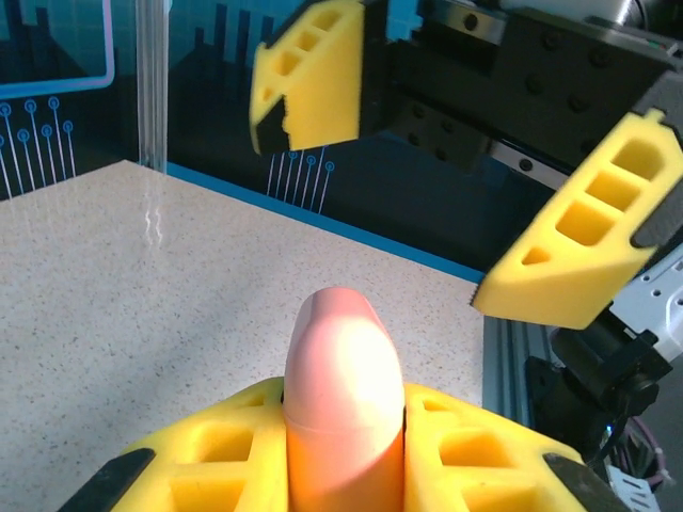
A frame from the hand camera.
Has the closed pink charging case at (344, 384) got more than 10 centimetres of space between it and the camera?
No

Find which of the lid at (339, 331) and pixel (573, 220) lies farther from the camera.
pixel (573, 220)

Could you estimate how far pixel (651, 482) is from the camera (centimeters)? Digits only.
41.9

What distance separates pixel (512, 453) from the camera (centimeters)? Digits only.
6.1

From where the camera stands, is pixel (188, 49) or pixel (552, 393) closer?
pixel (552, 393)

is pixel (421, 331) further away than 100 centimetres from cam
No

